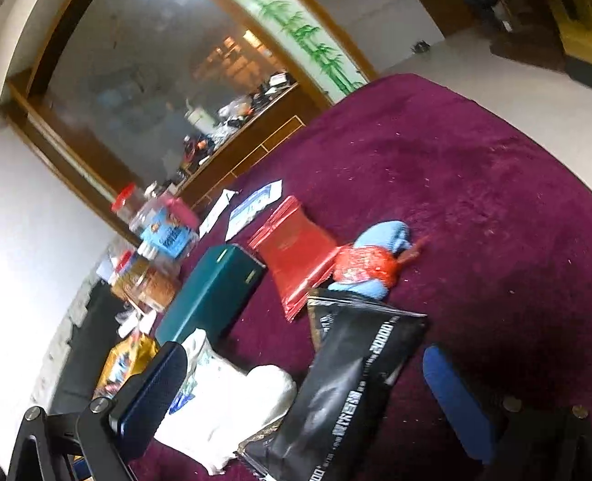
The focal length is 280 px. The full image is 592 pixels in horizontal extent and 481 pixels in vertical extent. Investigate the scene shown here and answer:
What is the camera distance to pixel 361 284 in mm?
180

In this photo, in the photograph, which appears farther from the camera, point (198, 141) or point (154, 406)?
point (198, 141)

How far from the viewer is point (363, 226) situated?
260 mm

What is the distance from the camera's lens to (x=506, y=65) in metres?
1.550

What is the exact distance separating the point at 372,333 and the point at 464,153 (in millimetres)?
192

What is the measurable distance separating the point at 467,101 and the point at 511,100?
1.779m

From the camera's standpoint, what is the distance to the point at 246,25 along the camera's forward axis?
0.936 m

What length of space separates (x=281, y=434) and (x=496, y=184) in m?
0.224

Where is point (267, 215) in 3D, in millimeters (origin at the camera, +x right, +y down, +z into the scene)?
(-47, -41, 455)

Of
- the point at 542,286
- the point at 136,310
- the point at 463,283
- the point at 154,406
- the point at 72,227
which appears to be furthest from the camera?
the point at 72,227

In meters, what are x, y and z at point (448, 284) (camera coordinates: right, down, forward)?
(0.095, 0.026, 0.156)

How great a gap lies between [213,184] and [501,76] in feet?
7.629

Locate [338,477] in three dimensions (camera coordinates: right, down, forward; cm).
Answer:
(2.0, 11.7, 10.2)

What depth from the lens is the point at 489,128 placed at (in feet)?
0.690

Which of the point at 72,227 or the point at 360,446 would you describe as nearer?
the point at 360,446

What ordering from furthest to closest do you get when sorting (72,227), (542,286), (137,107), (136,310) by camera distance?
(72,227) → (137,107) → (136,310) → (542,286)

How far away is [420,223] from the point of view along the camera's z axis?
0.210 m

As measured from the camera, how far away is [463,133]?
235mm

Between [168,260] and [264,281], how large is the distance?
386mm

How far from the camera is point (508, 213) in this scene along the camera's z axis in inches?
5.89

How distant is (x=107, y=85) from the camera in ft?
3.859

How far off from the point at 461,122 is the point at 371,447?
1.018ft

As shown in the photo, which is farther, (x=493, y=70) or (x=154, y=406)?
(x=493, y=70)
